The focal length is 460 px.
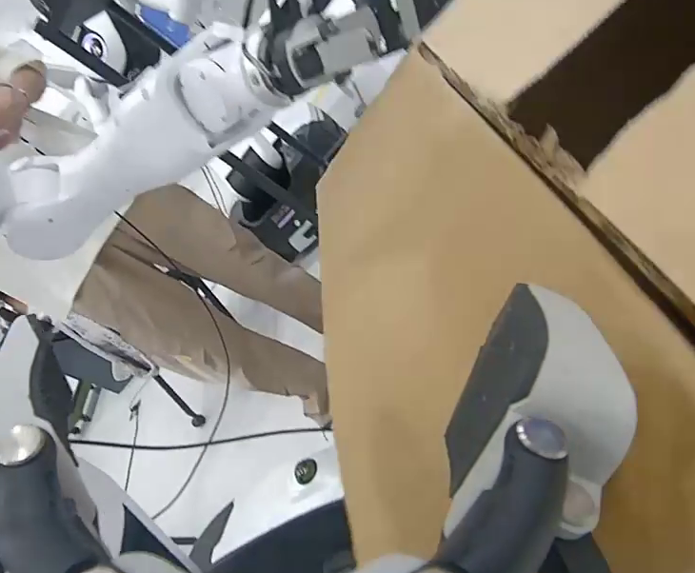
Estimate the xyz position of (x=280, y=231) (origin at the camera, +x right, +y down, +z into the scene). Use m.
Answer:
(-0.282, -0.188, 1.809)

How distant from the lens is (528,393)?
8.0 centimetres

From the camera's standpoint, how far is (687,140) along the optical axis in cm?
13.2

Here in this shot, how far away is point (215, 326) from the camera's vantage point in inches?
40.94

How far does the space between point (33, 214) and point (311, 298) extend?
76.4 cm

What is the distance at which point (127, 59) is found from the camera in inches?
50.78

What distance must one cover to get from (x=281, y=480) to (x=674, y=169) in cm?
81.7

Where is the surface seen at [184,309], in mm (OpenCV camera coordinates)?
(-359, 66, 957)

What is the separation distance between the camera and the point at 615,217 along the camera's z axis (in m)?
0.139

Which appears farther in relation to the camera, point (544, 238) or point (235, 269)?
point (235, 269)

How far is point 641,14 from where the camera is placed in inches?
7.27

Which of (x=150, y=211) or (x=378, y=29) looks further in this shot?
(x=150, y=211)

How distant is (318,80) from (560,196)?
297 mm

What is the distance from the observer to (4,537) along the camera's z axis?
6.1cm

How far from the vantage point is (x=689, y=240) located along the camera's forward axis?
12.1 centimetres

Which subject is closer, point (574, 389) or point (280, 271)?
point (574, 389)

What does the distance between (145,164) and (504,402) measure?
54.2 cm

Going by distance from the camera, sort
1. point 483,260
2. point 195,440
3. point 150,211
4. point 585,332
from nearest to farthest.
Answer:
point 585,332 → point 483,260 → point 150,211 → point 195,440

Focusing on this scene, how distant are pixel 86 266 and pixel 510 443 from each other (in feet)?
3.058

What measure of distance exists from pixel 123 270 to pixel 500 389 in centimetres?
90.7

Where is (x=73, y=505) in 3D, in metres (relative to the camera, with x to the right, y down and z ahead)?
(-0.045, 0.036, 0.070)

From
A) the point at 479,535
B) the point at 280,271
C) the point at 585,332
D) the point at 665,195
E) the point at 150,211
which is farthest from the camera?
the point at 280,271

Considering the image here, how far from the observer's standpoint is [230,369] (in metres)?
1.108
